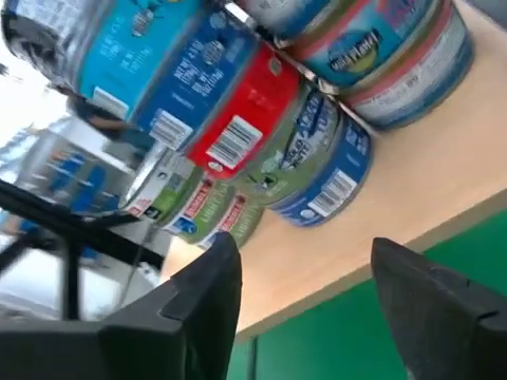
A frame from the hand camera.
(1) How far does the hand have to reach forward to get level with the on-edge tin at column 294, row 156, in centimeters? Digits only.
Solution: 9.3
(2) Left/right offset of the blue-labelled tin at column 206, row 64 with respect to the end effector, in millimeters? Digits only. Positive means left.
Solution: 43
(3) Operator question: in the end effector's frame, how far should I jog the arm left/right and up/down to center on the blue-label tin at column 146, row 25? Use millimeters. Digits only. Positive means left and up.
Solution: (68, 72)
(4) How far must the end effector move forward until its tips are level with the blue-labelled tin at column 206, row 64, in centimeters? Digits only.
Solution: 8.2
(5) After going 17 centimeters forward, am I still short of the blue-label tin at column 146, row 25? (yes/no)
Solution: No.
